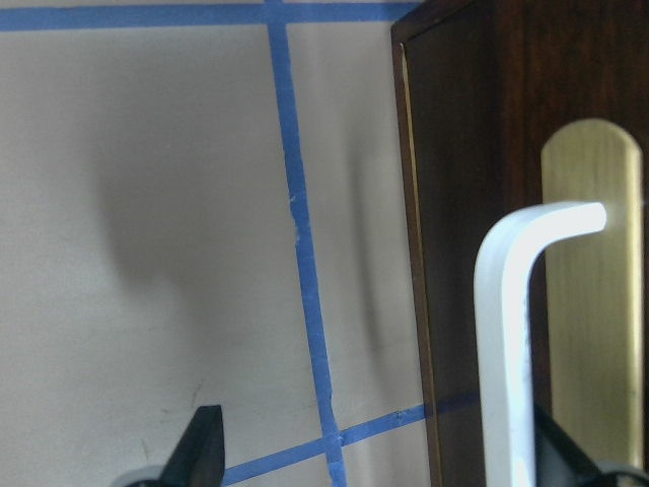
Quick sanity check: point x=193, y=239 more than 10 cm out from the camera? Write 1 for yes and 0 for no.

1

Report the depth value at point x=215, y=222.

approx. 24.5 cm

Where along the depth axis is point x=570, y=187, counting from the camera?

approx. 15.0 cm

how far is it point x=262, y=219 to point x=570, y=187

approx. 15.2 cm

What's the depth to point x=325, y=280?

approx. 26.8 cm

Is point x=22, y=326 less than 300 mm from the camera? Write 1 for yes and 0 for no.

1

